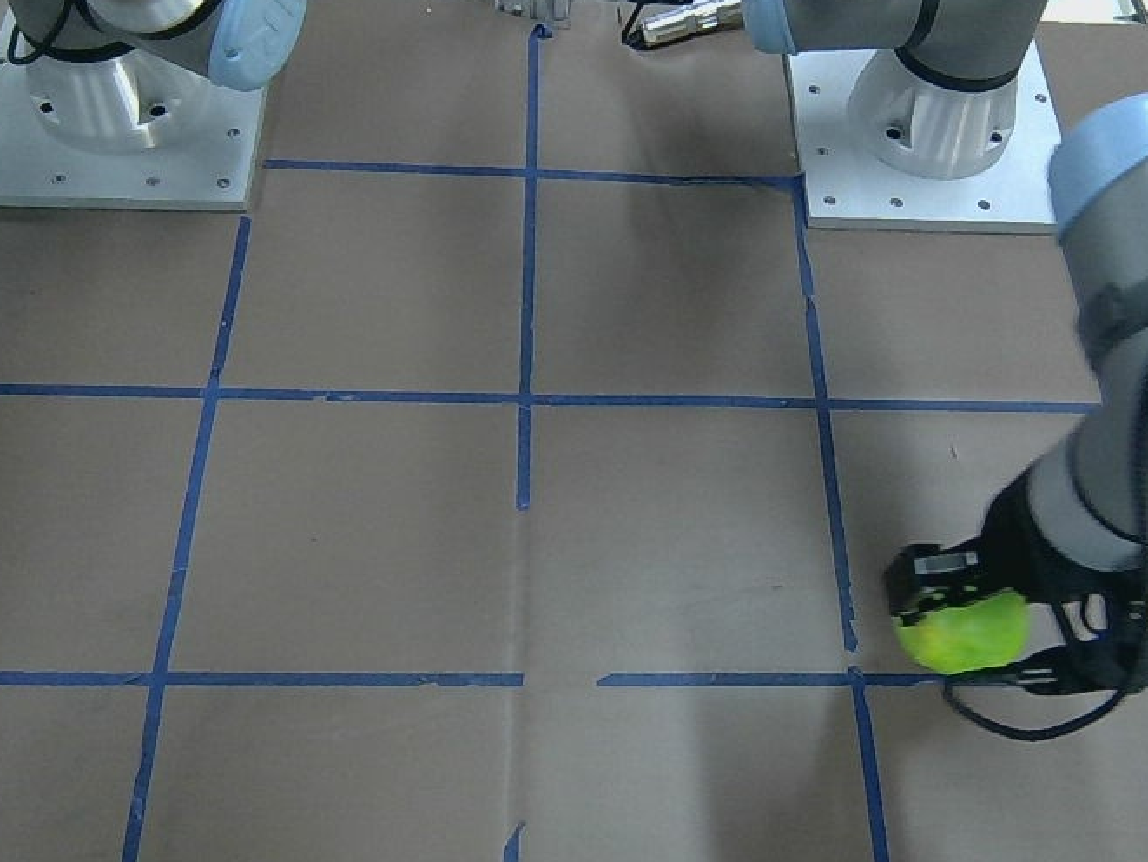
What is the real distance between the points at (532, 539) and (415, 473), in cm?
10.9
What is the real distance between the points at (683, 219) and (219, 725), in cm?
57.9
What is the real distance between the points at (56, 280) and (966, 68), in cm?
77.8
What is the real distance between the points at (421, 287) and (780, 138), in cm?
37.2
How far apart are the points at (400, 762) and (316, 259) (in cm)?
45.1
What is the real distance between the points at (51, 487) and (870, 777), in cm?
63.7
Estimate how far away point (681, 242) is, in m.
1.059
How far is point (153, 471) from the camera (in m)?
0.924
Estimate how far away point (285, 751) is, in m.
0.823
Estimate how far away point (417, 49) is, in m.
1.163
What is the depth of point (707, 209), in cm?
108.3
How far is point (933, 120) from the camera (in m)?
1.061
